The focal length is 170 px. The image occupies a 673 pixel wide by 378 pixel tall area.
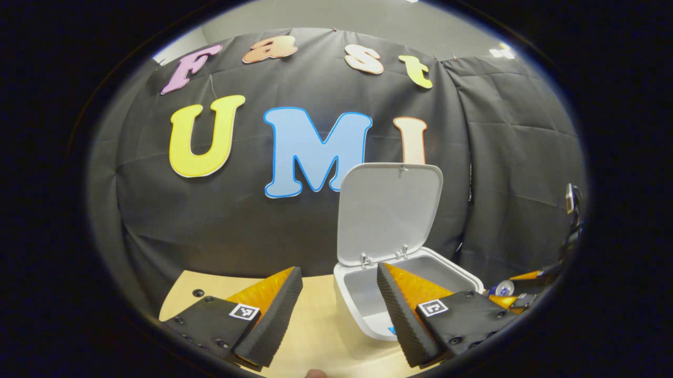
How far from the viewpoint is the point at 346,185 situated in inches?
9.27

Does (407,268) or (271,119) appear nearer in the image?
(407,268)

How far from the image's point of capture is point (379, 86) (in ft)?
1.903

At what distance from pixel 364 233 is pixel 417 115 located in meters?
0.708

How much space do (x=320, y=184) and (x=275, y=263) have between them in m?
0.394

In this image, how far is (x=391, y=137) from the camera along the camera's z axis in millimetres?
629

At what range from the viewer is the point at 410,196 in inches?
10.77

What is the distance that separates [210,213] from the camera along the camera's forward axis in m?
0.475

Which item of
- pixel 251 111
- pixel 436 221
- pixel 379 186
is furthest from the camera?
pixel 436 221

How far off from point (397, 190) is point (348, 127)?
1.348ft

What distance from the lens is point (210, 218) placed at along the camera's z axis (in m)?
0.477

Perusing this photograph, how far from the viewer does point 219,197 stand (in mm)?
480

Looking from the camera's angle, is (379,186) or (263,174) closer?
(379,186)

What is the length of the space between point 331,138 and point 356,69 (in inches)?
16.29

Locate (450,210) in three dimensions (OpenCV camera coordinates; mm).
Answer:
(601, 103, 726)

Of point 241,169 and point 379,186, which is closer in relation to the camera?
point 379,186

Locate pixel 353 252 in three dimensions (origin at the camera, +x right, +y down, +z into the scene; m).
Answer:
(0.032, 0.120, 0.281)

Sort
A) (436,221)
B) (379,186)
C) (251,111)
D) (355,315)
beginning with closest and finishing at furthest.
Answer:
(355,315) < (379,186) < (251,111) < (436,221)

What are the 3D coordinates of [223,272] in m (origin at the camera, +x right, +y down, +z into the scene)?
(-0.471, 0.379, 0.515)

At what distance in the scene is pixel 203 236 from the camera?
1.551 feet

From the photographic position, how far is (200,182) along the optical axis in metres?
0.448

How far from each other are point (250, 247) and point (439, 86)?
132.6 cm

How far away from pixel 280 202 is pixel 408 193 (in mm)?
419
